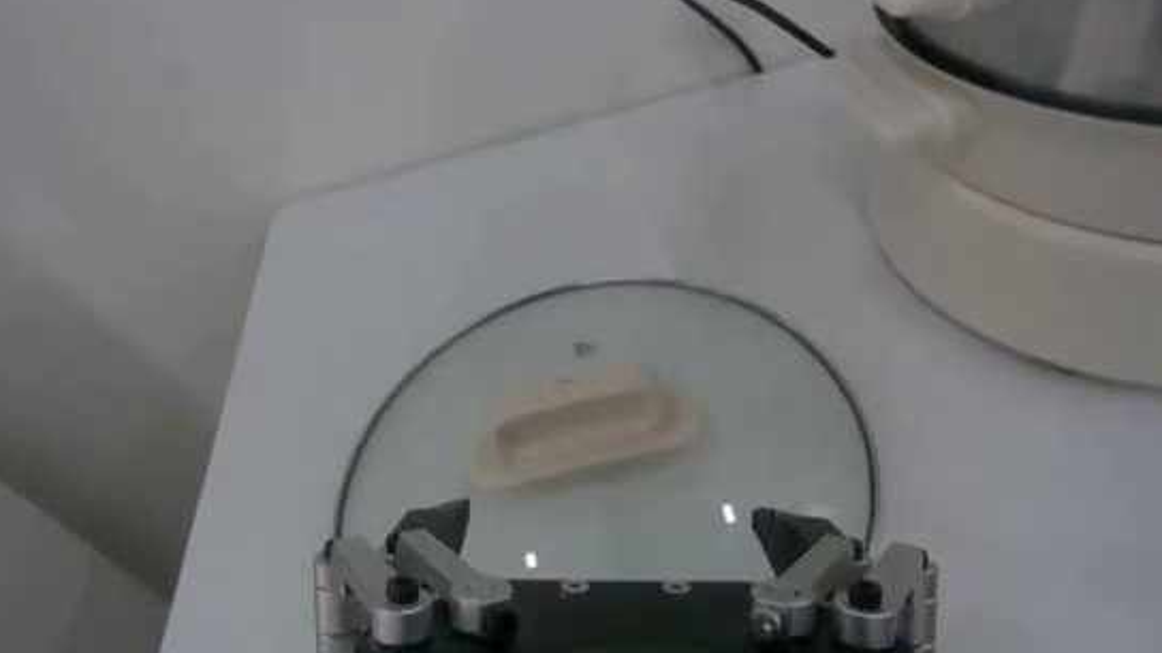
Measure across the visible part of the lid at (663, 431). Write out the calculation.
Actual size ≈ 27.3 cm
Endpoints: (366, 431), (864, 431)
Apparent size = 864 − 366 = 498 px
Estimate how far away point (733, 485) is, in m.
0.340
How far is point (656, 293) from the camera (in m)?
0.439
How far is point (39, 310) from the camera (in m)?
0.630
